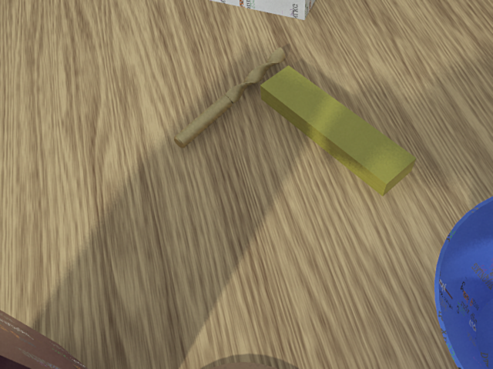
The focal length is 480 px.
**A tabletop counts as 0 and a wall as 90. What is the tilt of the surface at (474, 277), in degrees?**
59°

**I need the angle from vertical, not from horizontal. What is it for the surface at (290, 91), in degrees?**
90°

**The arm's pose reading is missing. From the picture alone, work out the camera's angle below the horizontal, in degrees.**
58°

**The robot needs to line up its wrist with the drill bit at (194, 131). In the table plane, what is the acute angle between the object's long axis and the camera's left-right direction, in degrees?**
48°

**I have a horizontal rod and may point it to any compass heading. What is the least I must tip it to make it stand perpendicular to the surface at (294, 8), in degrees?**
0°

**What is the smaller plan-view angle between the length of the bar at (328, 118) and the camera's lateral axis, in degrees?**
49°

